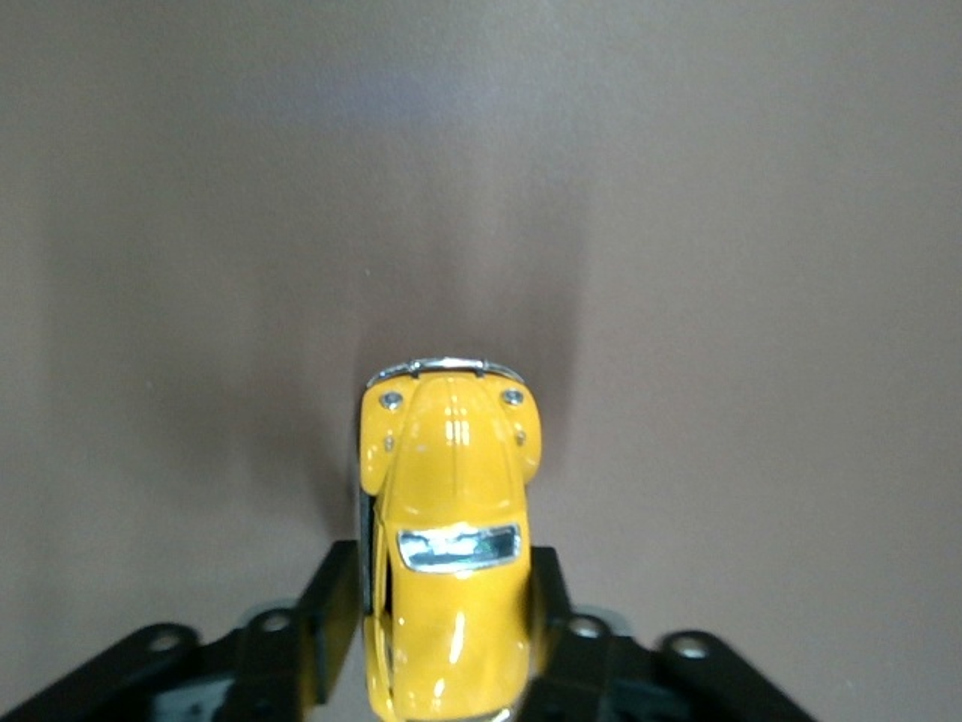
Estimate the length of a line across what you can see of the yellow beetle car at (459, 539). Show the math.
Physical span ≈ 4.2 cm
Endpoints: (361, 539), (528, 539)
Span in pixels = 528 − 361 = 167 px
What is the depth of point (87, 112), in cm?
13.6
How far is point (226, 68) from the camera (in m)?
0.14
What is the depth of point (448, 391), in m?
0.14
